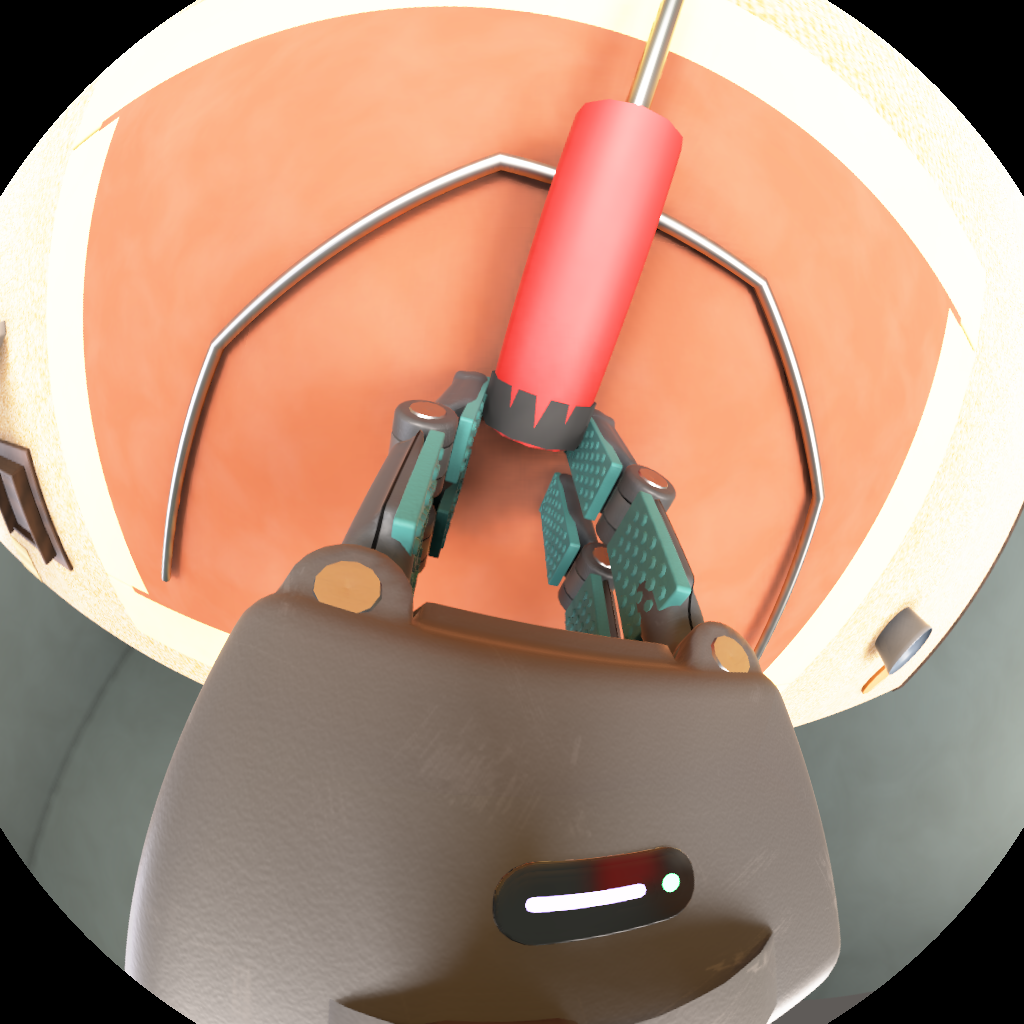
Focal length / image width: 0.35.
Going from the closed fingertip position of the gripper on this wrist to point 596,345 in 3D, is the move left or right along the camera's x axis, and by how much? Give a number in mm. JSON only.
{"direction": "right", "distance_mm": 22}

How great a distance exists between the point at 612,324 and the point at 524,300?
0.026 m

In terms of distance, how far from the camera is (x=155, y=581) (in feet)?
0.618

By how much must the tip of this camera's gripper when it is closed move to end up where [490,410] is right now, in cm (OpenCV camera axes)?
(-0.9, -1.7, -1.9)

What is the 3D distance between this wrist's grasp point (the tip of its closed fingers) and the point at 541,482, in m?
0.028

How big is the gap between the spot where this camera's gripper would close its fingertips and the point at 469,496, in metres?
0.036

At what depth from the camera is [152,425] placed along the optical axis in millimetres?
127

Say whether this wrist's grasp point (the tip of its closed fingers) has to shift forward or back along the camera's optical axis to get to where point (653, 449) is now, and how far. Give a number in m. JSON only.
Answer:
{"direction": "forward", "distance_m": 0.018}

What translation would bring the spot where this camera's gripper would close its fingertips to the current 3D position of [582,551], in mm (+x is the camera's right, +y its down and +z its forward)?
(20, 27, -18)

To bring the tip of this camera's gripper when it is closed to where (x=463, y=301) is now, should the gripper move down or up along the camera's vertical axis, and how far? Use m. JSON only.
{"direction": "up", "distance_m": 0.061}

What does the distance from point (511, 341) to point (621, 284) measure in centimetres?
3.6

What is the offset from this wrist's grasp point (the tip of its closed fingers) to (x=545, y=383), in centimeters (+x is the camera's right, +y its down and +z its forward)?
(0.7, -2.1, -3.1)

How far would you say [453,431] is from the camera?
8.4cm

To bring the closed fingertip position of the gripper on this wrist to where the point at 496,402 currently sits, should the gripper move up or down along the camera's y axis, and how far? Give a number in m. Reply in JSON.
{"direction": "up", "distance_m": 0.019}

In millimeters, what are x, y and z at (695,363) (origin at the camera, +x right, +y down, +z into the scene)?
(75, -61, 126)

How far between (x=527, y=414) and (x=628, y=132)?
90 mm

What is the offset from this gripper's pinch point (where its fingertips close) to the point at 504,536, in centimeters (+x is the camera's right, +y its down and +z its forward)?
(-0.5, 2.6, 4.0)

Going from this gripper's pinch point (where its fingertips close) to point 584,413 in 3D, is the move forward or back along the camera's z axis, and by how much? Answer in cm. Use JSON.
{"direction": "back", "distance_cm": 2.2}

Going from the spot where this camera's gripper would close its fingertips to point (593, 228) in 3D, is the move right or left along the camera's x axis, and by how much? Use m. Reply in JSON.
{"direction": "right", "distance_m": 0.019}

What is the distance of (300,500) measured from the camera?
0.510ft
